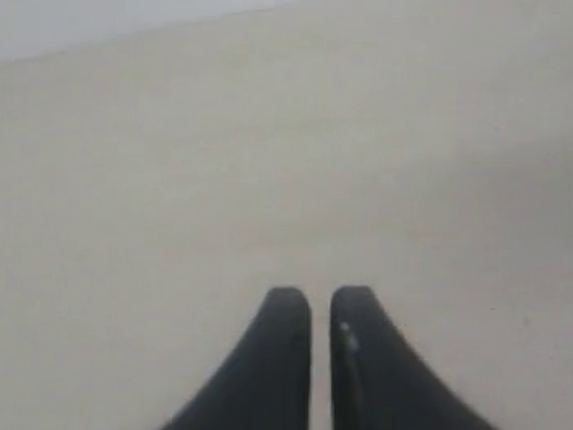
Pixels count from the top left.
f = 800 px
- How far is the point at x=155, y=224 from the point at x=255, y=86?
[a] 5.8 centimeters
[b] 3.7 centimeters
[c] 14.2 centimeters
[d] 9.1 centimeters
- c
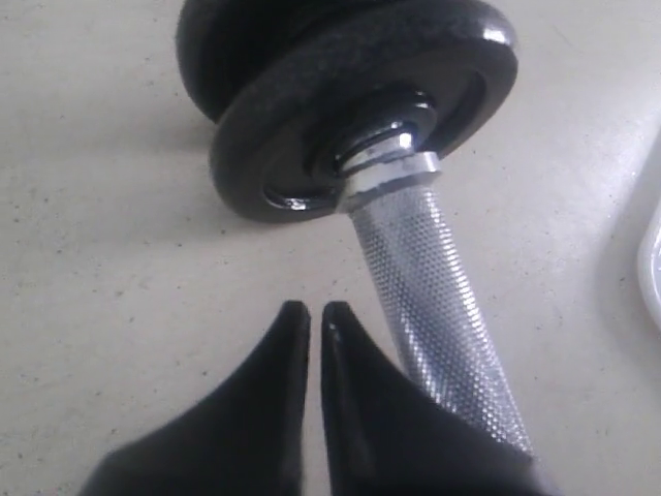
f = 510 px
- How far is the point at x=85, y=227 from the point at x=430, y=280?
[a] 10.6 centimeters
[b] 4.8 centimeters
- a
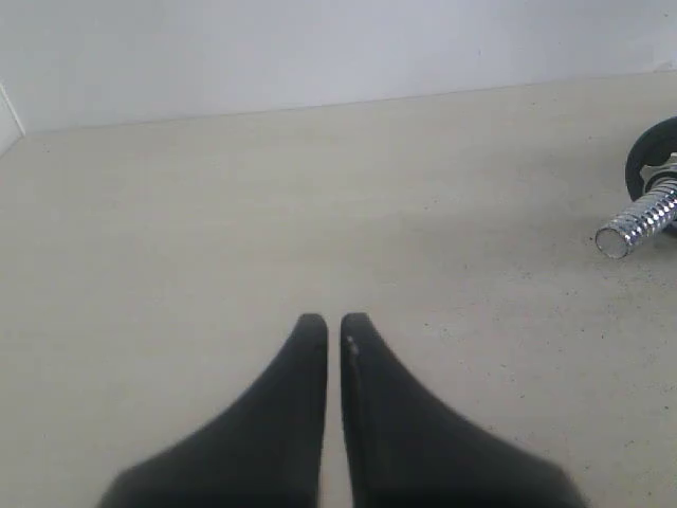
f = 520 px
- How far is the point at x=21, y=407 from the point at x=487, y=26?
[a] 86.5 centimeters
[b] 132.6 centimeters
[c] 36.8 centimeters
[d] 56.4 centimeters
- d
